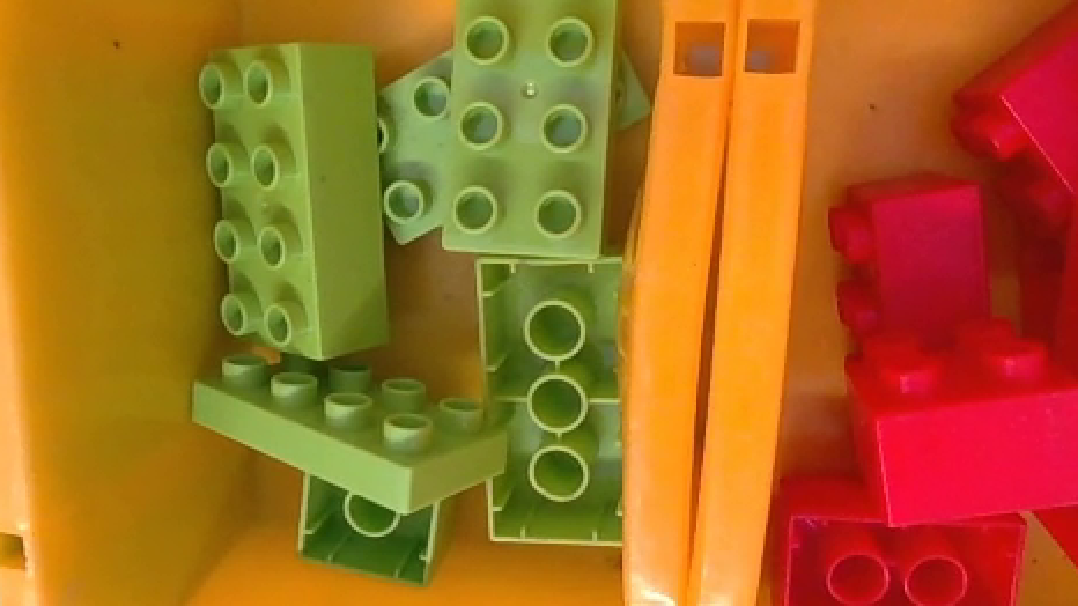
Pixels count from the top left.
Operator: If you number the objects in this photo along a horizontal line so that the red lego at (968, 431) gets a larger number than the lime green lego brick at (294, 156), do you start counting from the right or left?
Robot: left
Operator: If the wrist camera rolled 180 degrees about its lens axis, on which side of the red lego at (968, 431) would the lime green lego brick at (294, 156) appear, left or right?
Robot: right
